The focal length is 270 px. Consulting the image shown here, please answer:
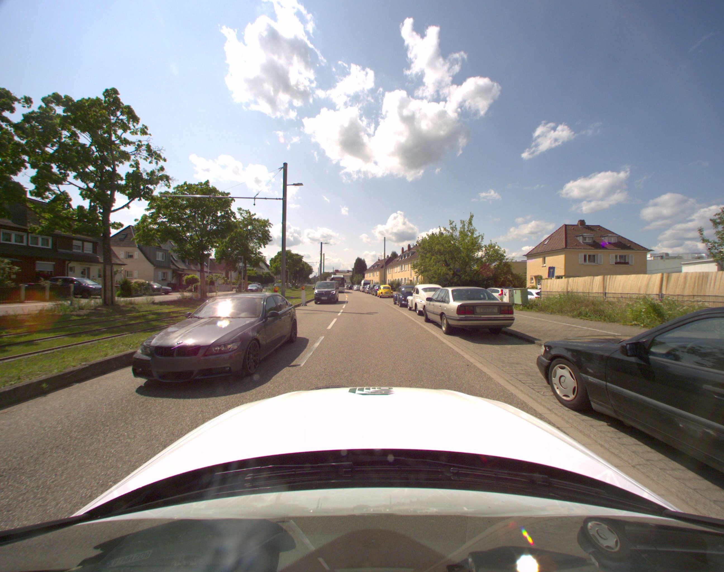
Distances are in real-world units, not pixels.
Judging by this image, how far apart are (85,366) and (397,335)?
6.80m

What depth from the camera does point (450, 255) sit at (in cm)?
3856

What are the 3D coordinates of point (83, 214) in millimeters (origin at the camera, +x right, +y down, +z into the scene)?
(-15642, -3820, 14926)

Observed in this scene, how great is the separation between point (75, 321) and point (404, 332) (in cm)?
1340

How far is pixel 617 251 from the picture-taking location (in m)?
35.3

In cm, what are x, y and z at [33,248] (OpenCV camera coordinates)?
(-2973, -314, 2416)

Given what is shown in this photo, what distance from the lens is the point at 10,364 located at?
5.26m

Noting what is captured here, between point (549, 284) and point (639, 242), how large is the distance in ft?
103

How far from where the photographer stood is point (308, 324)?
1088 cm

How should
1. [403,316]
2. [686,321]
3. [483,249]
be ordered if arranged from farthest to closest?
[483,249]
[403,316]
[686,321]

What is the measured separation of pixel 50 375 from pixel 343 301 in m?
21.8

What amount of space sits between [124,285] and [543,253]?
50.7 m

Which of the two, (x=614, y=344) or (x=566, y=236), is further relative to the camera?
(x=566, y=236)

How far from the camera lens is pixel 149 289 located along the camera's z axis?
29.0 metres

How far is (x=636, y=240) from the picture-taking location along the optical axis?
120ft

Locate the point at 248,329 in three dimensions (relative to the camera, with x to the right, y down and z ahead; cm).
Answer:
(-219, 83, 502)

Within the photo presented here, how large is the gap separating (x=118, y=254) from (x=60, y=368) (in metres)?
43.9

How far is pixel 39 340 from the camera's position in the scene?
7248 mm

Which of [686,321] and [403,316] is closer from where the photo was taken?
[686,321]

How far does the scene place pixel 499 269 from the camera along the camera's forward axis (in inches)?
1278

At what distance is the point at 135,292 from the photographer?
27.3 m

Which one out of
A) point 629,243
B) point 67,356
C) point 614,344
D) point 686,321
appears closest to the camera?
point 686,321

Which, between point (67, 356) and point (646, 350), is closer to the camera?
point (646, 350)
